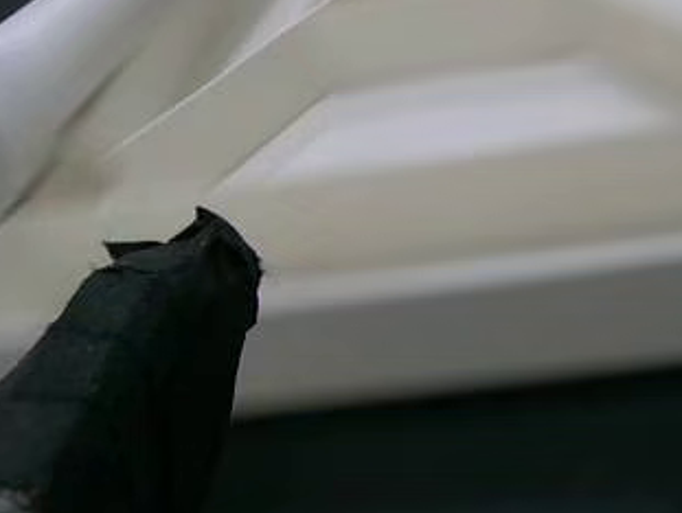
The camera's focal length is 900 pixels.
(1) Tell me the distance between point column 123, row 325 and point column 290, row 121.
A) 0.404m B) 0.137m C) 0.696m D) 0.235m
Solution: D
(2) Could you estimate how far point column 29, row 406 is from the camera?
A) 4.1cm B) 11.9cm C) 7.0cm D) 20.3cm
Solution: C
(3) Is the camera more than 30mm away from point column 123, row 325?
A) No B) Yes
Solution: B
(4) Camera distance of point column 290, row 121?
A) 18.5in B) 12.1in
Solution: B
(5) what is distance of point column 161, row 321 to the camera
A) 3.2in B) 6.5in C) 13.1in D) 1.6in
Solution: A
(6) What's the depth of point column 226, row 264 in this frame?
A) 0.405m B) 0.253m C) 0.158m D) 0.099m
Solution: D
